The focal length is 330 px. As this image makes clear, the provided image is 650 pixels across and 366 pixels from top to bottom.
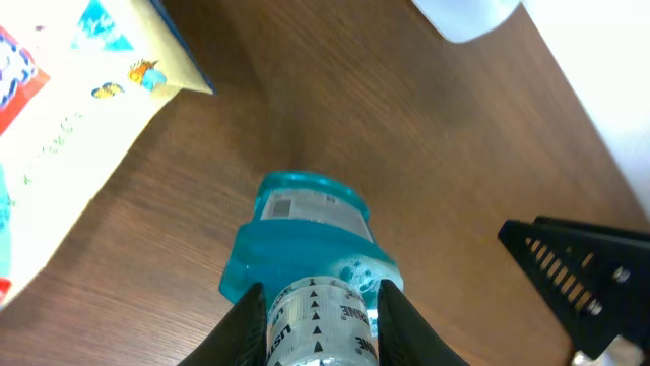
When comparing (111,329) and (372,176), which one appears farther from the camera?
(372,176)

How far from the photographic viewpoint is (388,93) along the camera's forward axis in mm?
318

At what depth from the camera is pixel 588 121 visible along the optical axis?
52.2 centimetres

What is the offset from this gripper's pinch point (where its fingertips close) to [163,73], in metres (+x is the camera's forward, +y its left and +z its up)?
(0.087, 0.090, 0.095)

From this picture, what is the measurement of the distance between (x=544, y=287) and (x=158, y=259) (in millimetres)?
249

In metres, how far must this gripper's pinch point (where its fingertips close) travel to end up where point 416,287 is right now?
0.295

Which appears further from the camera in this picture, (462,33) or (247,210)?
(462,33)

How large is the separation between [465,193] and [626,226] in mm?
487

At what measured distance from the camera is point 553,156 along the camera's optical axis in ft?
1.564

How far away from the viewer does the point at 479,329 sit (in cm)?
42.4

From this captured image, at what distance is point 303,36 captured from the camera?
10.62 inches

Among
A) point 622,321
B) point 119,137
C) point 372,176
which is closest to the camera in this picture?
point 622,321

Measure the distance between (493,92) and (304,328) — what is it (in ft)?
1.339

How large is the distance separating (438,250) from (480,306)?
12.0 cm

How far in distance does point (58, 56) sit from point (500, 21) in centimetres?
34.8

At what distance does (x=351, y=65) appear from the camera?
295mm

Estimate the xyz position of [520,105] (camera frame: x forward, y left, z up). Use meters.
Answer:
(0.427, -0.254, 0.102)

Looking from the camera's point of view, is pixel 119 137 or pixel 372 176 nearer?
pixel 119 137

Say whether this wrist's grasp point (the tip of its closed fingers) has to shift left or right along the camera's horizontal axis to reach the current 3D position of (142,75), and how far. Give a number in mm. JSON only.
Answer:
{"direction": "left", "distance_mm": 99}

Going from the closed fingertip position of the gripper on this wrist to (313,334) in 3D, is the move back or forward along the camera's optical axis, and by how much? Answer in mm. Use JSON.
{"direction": "back", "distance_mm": 22}

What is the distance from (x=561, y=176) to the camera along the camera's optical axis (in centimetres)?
49.3

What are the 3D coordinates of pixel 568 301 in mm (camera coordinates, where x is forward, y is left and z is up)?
(181, -135, -66)

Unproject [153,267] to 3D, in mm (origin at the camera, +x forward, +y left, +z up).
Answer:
(230, 121, -59)

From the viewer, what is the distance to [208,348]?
2.41 inches

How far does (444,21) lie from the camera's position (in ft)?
1.071

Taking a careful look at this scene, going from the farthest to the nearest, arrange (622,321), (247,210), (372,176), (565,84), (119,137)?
(565,84) → (372,176) → (247,210) → (119,137) → (622,321)

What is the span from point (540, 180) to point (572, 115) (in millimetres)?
123
